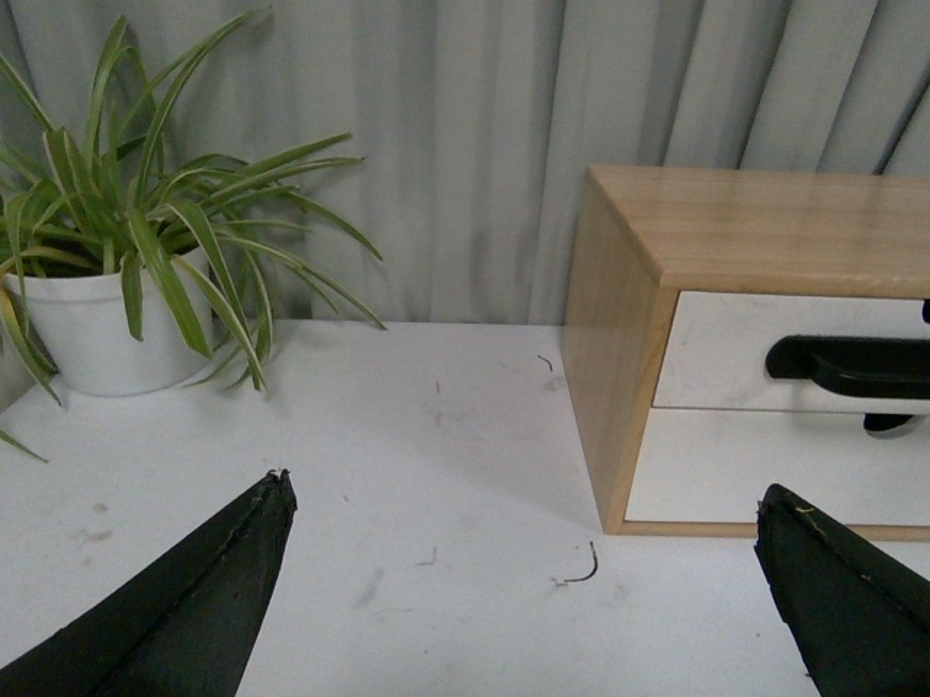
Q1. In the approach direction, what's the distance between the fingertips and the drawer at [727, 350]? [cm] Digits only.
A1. 21.6

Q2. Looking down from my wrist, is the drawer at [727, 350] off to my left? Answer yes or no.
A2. No

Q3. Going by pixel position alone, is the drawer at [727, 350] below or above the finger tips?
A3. Above

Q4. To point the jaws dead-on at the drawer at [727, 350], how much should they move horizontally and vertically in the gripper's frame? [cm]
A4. 14.5 to the right, 9.6 down

